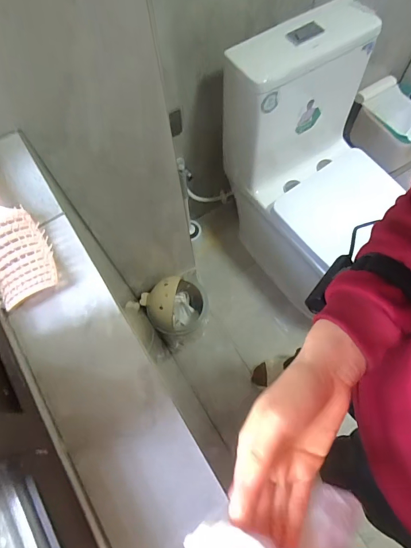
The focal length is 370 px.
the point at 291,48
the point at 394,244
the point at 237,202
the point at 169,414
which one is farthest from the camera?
the point at 237,202

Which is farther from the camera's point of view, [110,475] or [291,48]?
[291,48]

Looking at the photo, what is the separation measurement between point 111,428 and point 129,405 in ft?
0.09

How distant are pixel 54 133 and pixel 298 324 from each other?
3.648 feet

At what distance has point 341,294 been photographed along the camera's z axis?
1.070 ft

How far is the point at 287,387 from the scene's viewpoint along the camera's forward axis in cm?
27.9

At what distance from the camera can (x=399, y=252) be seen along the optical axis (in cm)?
34.4

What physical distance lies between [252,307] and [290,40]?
880 mm

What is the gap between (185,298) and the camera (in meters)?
1.29

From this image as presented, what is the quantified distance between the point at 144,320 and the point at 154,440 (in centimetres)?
81.5

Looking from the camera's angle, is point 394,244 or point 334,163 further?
point 334,163

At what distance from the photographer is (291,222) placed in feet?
3.62

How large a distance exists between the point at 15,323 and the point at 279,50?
2.597 ft

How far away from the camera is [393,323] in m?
0.31

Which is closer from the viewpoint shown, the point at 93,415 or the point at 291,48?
the point at 93,415

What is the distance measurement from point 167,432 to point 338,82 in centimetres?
96.4

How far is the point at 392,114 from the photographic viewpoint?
1.43 m

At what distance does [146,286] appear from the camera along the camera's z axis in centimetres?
120.3

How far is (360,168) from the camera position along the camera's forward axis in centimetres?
111.5

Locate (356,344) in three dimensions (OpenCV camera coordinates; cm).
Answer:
(12.9, 6.0, 31.3)

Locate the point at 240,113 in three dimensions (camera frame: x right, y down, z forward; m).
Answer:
(0.100, -0.456, 1.057)

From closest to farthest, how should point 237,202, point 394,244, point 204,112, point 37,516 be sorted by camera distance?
1. point 37,516
2. point 394,244
3. point 204,112
4. point 237,202

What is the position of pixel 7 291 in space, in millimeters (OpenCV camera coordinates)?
(-217, 19, 419)
